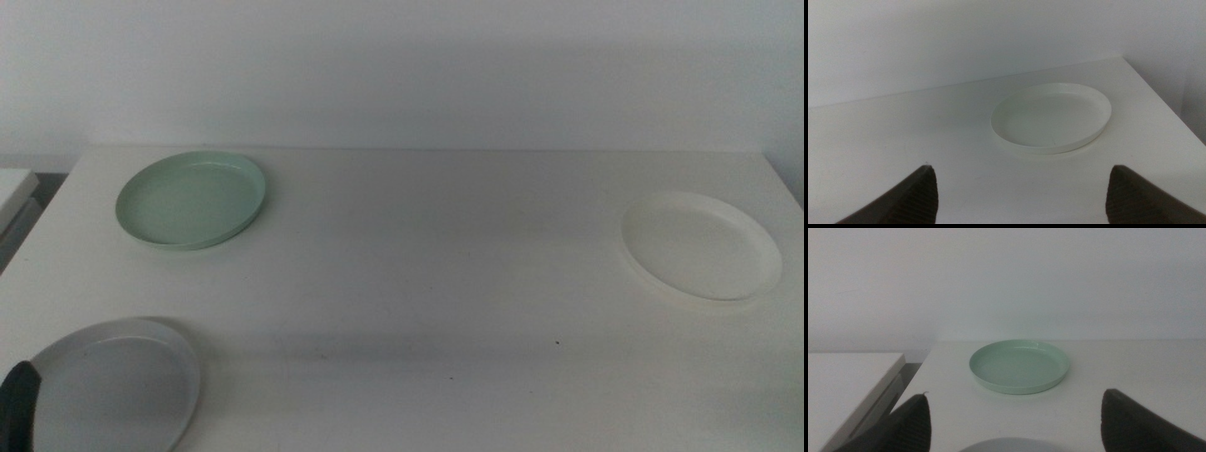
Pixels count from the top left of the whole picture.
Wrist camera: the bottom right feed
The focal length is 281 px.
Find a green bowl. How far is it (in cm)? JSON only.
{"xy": [1019, 366], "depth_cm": 53.9}
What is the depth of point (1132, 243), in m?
0.55
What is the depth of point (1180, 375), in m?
0.49
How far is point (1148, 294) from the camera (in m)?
0.59
